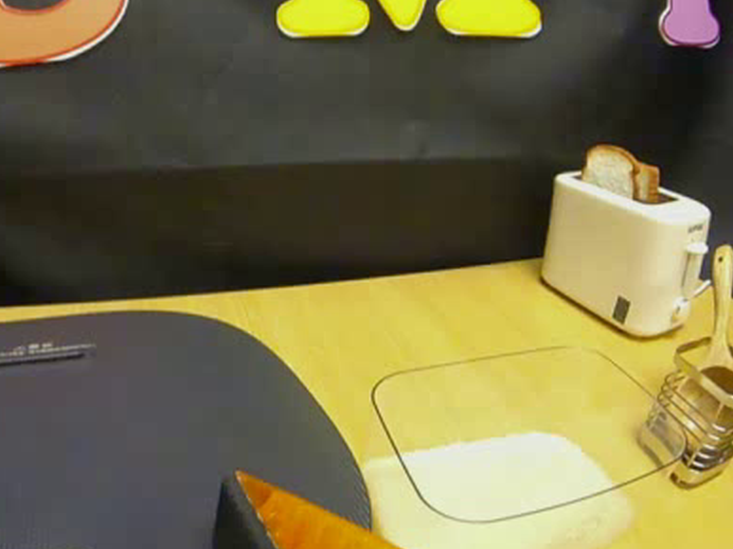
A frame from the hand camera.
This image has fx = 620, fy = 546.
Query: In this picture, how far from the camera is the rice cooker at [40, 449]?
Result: 0.172 metres or so.
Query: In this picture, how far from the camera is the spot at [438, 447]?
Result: 0.417 metres or so.
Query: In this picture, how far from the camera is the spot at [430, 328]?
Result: 0.663 metres or so.
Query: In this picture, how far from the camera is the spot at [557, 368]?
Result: 0.521 metres or so.
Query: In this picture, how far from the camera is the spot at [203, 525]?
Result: 0.154 metres or so.
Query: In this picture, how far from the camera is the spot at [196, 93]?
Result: 0.626 metres or so.
